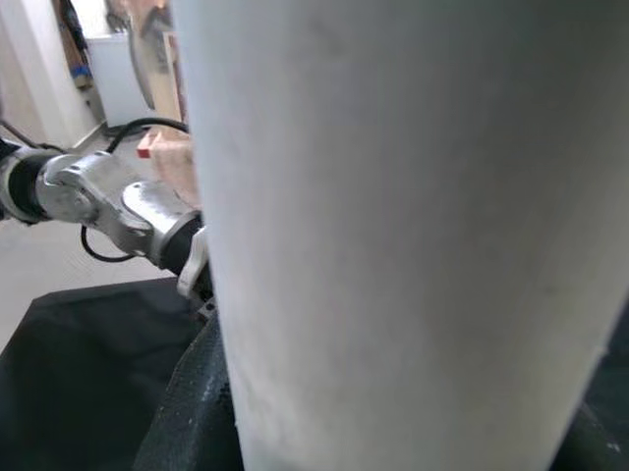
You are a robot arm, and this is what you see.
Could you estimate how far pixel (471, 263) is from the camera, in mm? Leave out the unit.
49
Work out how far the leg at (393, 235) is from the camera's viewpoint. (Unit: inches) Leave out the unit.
1.9
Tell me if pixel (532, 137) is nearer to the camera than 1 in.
No.
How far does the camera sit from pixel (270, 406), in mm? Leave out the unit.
64
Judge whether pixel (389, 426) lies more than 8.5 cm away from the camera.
No.
